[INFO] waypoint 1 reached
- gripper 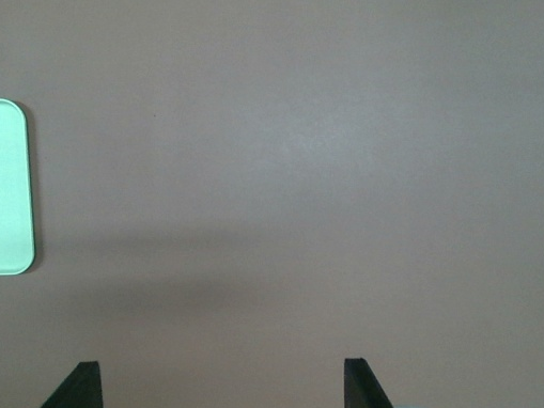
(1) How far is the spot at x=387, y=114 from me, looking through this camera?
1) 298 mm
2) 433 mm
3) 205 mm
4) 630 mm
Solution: 4) 630 mm
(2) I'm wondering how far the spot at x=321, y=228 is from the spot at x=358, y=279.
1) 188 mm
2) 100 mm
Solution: 2) 100 mm
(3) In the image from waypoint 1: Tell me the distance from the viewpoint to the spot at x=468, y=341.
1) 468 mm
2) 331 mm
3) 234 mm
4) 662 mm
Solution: 4) 662 mm
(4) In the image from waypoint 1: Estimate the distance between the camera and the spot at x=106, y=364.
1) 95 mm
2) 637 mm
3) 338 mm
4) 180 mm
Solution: 2) 637 mm
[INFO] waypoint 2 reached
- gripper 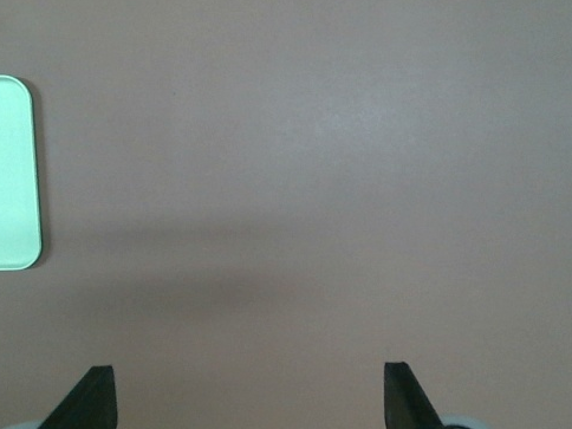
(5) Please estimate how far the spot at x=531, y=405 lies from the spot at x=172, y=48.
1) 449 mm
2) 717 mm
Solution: 2) 717 mm
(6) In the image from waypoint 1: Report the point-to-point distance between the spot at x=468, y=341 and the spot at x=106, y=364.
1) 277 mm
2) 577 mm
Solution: 2) 577 mm
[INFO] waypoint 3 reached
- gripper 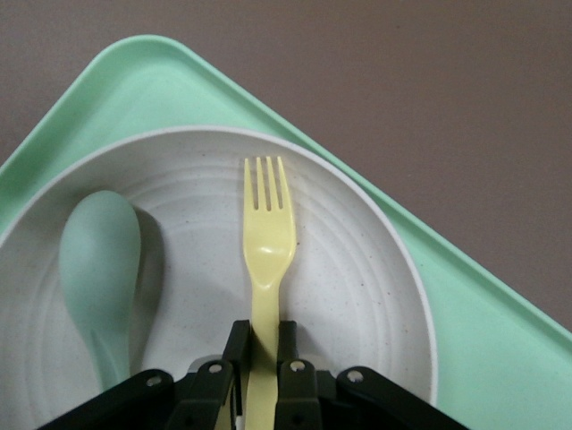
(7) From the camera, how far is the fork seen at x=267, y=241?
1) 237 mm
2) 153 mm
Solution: 2) 153 mm
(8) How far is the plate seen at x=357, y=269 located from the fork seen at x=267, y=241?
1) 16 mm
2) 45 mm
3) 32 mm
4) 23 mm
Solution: 2) 45 mm
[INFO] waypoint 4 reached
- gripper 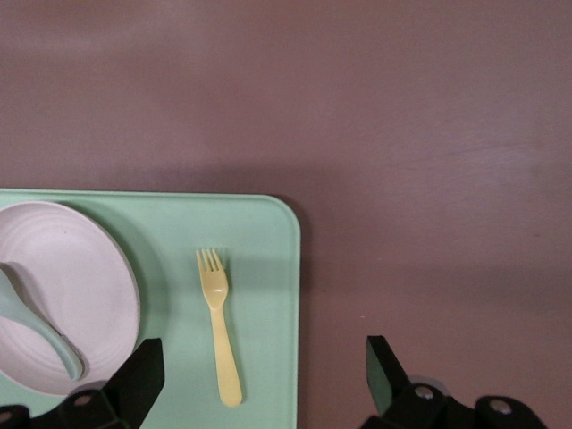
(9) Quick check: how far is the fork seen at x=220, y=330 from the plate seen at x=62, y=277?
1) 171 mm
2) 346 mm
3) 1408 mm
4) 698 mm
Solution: 1) 171 mm
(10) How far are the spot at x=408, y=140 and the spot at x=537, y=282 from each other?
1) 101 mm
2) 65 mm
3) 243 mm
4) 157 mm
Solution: 4) 157 mm
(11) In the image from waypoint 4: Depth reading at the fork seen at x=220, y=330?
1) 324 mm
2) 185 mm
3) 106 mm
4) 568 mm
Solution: 1) 324 mm
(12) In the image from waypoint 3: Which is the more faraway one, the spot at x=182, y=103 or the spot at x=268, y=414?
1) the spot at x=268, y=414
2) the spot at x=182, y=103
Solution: 2) the spot at x=182, y=103
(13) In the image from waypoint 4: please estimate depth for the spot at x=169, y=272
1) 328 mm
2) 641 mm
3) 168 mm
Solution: 1) 328 mm
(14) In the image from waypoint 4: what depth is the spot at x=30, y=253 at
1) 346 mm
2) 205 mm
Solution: 1) 346 mm
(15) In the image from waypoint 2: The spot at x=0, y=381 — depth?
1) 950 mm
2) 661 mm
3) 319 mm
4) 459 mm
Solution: 2) 661 mm
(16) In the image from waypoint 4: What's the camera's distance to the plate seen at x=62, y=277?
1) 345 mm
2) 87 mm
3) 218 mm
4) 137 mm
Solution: 1) 345 mm
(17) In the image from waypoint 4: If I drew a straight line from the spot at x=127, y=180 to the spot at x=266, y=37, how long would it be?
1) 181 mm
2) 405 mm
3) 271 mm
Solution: 1) 181 mm
